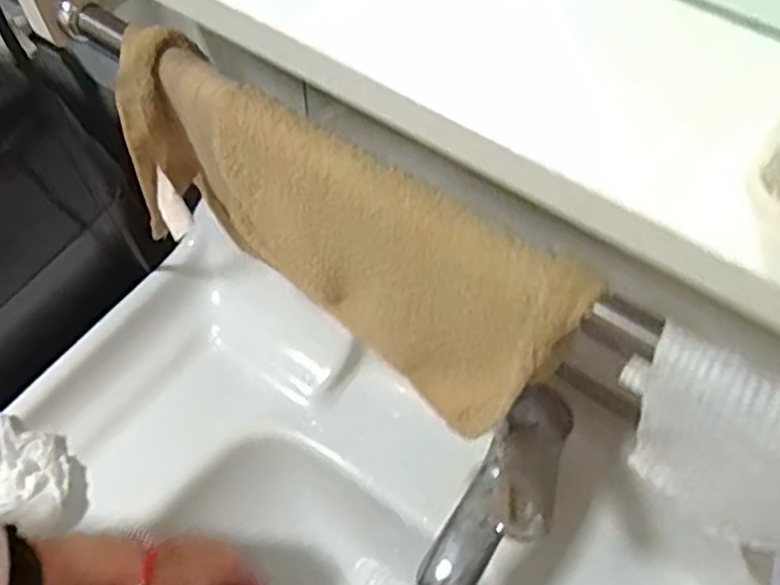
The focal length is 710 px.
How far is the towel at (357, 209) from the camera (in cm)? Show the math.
Opposite edges: (117, 105), (560, 363)
Physical size ≈ 28.8 cm
Size in pixels = √((560 − 117)² + (363 − 105)²) = 513 px
Depth = focal length × physical size ÷ size in pixels = 710 × 28.8 ÷ 513 = 39.9 cm
